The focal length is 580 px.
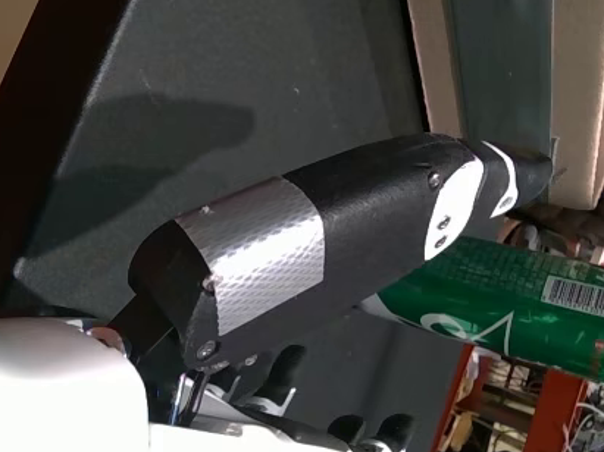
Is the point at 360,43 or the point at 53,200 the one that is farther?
the point at 360,43

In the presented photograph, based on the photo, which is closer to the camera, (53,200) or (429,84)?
(53,200)

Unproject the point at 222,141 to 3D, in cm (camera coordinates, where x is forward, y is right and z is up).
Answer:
(19.4, -2.7, 2.8)

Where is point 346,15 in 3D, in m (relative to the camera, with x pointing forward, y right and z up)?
(0.243, 0.018, 0.088)

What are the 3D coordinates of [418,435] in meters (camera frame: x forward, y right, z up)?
(0.485, 0.098, -0.178)

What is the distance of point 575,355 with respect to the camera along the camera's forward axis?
0.244m

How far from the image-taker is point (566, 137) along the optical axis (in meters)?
0.300

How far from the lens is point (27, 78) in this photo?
15.3 cm

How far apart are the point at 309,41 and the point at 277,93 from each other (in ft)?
0.089

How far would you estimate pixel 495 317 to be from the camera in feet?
0.843

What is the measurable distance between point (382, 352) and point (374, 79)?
0.175 meters

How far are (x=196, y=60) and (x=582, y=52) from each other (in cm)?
17.8

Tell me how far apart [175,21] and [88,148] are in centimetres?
4.6

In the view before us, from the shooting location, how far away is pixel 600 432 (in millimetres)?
1657

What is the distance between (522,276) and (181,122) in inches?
6.52

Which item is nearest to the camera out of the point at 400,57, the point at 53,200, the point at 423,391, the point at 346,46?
the point at 53,200

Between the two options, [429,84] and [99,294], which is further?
[429,84]

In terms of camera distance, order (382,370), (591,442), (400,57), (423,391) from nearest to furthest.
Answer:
(400,57), (382,370), (423,391), (591,442)

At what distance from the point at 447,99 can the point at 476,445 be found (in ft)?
5.375

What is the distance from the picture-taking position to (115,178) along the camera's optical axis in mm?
158

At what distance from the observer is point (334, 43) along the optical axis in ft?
0.789

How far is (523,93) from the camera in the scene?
0.290 metres

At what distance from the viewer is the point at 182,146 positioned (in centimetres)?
17.8
